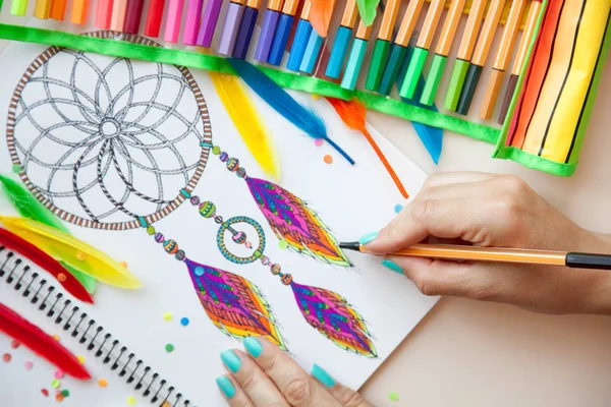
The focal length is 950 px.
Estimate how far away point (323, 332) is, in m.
0.650
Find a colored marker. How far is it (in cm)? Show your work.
Location: (355, 57)
Edge pixels: (347, 89), (364, 23)
Size in the image = √((364 - 347)² + (89 - 23)²) = 68 px
True size ≈ 4.5 cm
Depth = focal length · true size / size in the image = 950 · 4.5 / 68 = 62.9 cm
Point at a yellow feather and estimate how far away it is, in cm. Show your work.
Location: (246, 121)
Edge pixels: (220, 73), (278, 179)
Size in the image = √((278 - 220)² + (179 - 73)²) = 121 px
True size ≈ 8.2 cm
Depth = focal length · true size / size in the image = 950 · 8.2 / 121 = 64.4 cm
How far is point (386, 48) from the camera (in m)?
0.632
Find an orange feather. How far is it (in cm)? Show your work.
Location: (358, 124)
Edge pixels: (336, 98), (408, 196)
Size in the image = √((408 - 336)² + (196 - 98)²) = 122 px
True size ≈ 8.3 cm
Depth = focal length · true size / size in the image = 950 · 8.3 / 122 = 64.6 cm
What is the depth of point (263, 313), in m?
0.649
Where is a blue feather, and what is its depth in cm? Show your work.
Location: (284, 103)
Edge pixels: (228, 58), (353, 161)
Size in the image = √((353 - 228)² + (161 - 58)²) = 162 px
True size ≈ 11.0 cm
Depth = focal length · true size / size in the image = 950 · 11.0 / 162 = 64.5 cm
